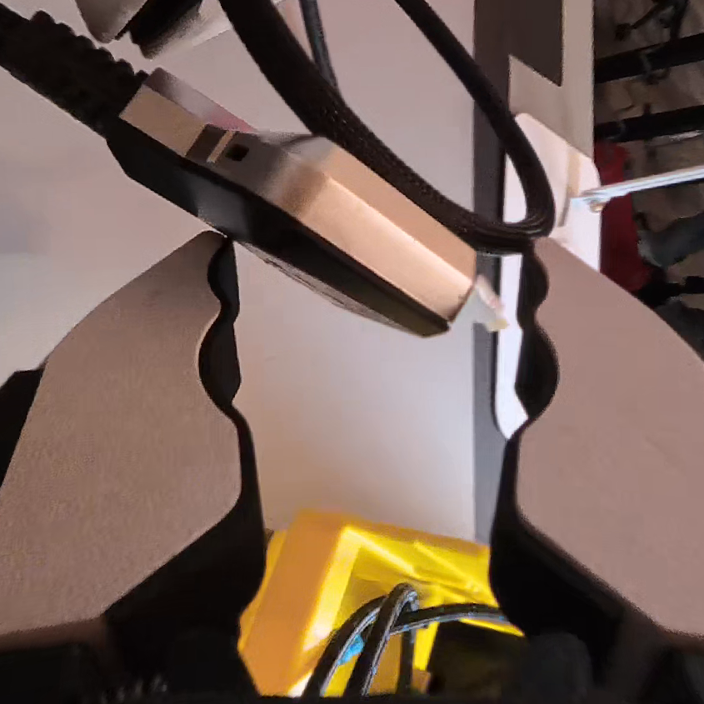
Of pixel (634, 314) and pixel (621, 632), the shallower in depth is pixel (621, 632).
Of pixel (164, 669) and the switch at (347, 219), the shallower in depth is pixel (164, 669).
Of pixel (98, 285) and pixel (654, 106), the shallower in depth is pixel (98, 285).
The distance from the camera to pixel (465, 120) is 40 centimetres.
